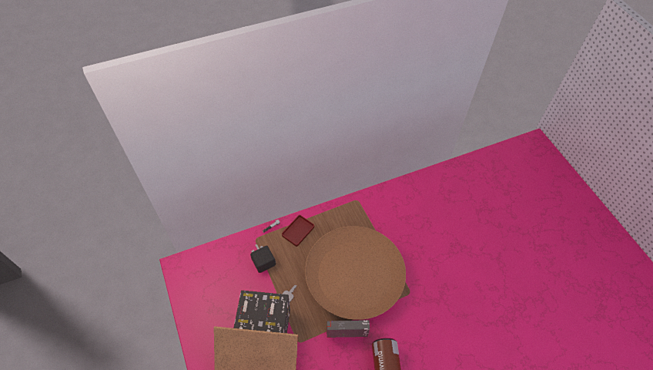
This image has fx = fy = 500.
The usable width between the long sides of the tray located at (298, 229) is 5 centimetres.
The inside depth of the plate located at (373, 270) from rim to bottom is 3 centimetres.
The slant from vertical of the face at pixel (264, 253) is 89 degrees.
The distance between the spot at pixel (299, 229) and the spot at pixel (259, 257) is 13 centimetres.
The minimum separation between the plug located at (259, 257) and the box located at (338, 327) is 19 centimetres.
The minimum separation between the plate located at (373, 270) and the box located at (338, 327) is 1 centimetre.
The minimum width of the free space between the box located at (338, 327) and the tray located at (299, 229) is 21 centimetres.
